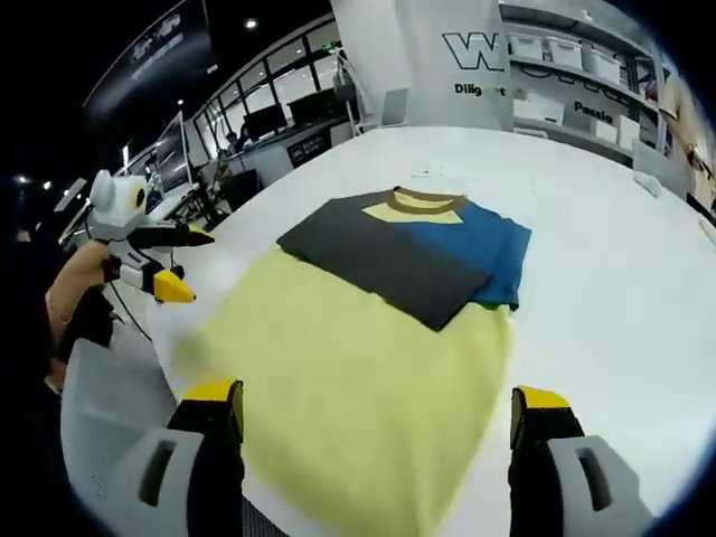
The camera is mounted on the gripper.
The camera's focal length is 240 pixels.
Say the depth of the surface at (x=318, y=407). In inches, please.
7

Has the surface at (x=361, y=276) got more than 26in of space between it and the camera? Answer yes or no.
no

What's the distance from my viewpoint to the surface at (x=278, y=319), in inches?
10

